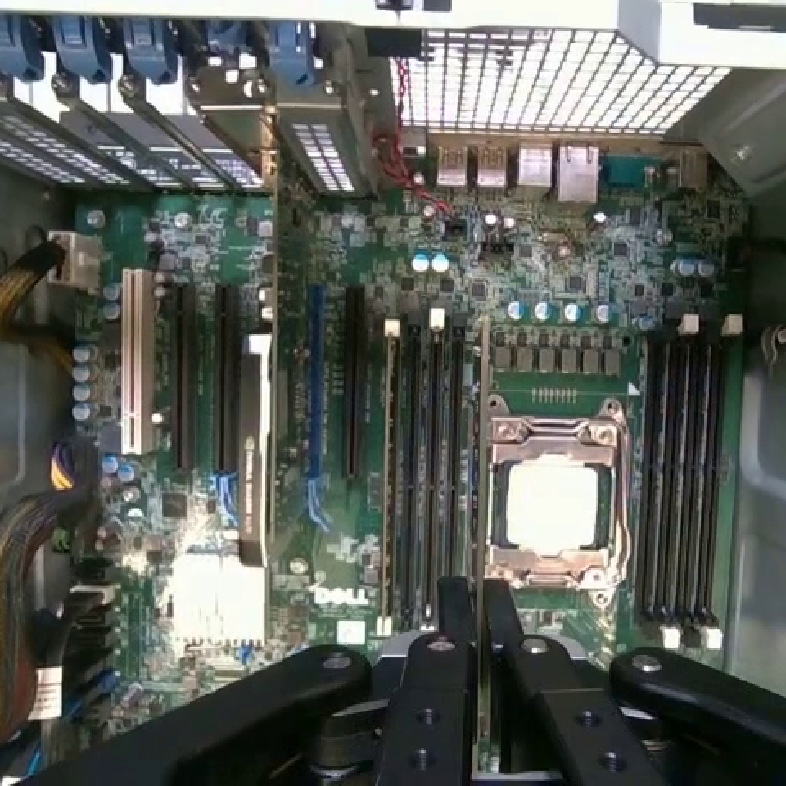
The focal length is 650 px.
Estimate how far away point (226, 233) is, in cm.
30.7
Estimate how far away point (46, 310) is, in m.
0.30
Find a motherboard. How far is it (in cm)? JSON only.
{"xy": [347, 402], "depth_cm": 30.7}
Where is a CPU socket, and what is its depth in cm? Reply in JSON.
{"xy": [559, 533], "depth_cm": 30.7}
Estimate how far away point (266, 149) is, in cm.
23.6
